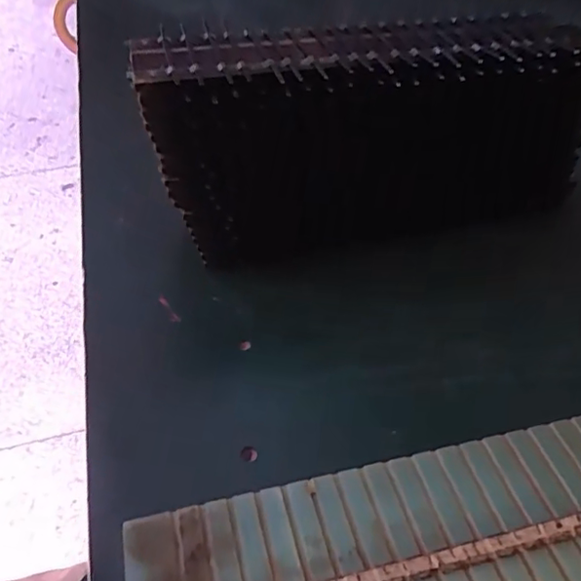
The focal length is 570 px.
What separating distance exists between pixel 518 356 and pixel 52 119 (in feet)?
6.628

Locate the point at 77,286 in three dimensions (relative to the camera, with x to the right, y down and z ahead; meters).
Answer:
(-0.530, -0.010, 1.431)

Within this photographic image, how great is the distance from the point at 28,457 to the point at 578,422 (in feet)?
3.483

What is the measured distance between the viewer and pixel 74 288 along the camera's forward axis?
4.697 ft

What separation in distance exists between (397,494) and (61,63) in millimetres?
2370

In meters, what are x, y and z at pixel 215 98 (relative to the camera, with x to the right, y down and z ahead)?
(-0.037, -0.095, 0.289)

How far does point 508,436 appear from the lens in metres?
0.273

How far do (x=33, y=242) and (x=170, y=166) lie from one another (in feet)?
4.548

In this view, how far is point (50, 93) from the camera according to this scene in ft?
7.093

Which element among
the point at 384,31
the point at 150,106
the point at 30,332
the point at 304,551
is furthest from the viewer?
the point at 30,332

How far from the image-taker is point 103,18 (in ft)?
2.009

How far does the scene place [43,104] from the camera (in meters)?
2.101

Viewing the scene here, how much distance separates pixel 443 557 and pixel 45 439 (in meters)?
1.059

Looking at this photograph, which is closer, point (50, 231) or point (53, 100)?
point (50, 231)

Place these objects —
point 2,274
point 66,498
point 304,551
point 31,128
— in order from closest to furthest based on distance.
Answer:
point 304,551
point 66,498
point 2,274
point 31,128

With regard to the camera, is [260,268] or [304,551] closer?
[304,551]

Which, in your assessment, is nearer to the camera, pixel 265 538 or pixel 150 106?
pixel 265 538

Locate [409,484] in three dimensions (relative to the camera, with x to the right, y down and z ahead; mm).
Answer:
(54, 87, 256)

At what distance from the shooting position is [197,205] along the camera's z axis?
0.330 meters

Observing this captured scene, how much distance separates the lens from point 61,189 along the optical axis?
1.709 m

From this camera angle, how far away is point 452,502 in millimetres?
249

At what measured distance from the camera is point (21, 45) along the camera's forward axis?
2409 millimetres

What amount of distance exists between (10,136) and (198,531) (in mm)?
2038
